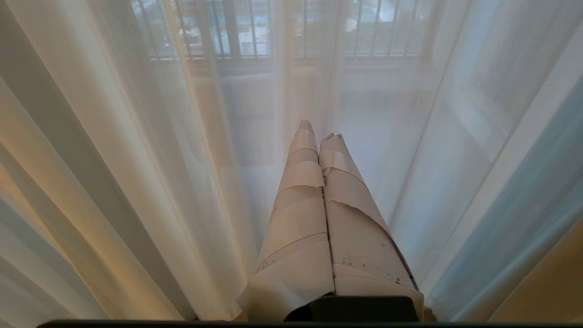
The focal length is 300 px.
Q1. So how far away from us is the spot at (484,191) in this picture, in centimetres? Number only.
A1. 69.9

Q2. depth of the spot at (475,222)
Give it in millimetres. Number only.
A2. 753

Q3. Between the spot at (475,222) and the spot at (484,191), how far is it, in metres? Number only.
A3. 0.102

